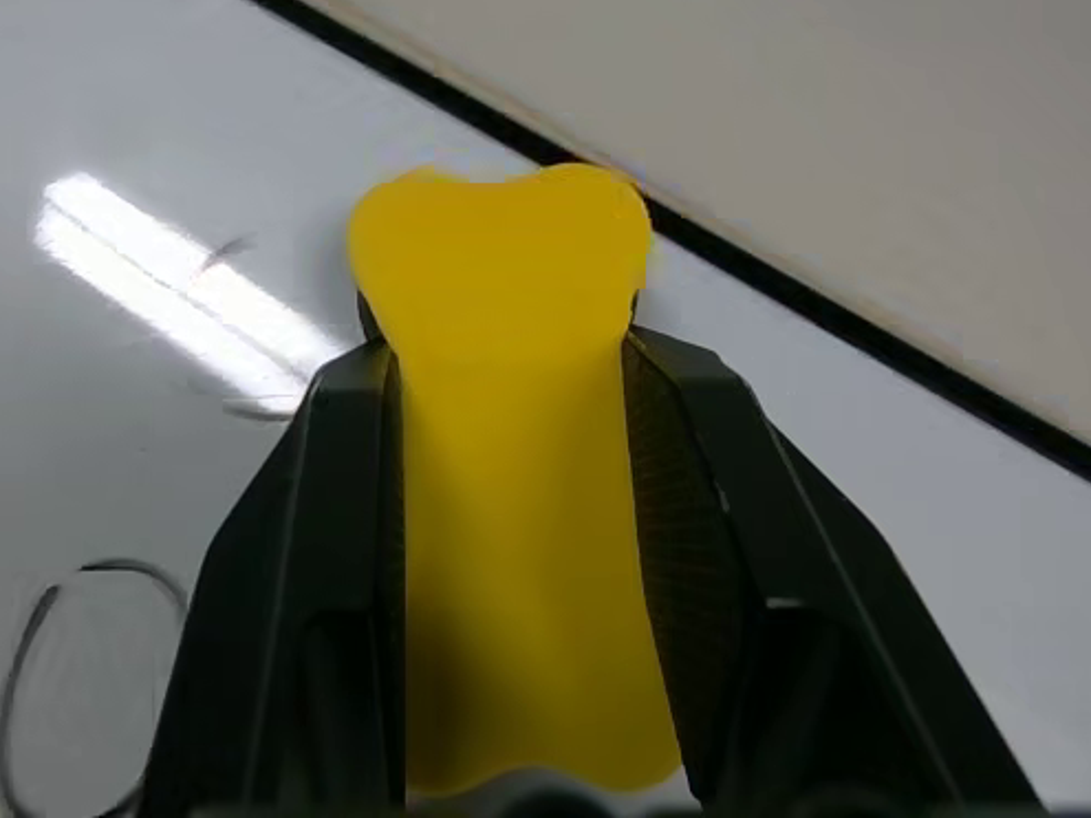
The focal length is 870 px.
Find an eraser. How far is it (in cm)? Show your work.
Position in the image: (512, 424)
Edges: (496, 184), (528, 765)
Apparent size = sqrt((528 - 496)**2 + (765 - 184)**2) = 582 px
Actual size ~ 6.2 cm
Depth = focal length * actual size / apparent size = 870 * 6.2 / 582 = 9.3 cm
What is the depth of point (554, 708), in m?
0.086
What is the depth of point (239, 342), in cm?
12.2
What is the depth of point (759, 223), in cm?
12.3
